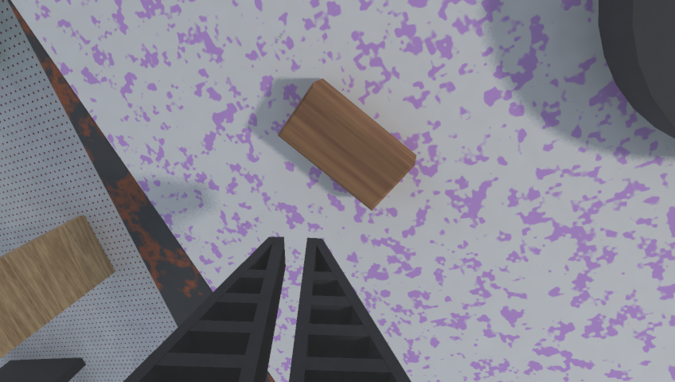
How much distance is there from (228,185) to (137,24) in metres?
0.076

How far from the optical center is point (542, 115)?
0.437 feet

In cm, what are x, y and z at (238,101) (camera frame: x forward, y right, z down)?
(15.9, -4.1, -3.7)

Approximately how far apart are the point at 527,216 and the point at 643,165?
4.0 cm

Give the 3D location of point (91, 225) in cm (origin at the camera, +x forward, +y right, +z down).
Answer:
(133.2, -86.3, 12.1)

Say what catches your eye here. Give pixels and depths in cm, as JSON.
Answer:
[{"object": "block", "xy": [347, 144], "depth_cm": 13.9}]

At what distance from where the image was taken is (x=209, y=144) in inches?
6.72

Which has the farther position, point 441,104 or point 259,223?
point 259,223

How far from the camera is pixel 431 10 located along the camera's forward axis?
0.423 feet

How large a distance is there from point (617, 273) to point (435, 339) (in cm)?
8.1

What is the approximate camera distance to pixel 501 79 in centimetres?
13.2

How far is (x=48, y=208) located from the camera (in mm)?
1351

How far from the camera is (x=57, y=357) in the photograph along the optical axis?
171.7 centimetres

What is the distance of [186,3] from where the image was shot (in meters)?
0.148

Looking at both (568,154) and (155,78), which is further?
(155,78)

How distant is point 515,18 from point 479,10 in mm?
12

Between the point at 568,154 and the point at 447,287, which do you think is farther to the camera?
the point at 447,287

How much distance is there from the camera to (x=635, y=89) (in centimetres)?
11.1
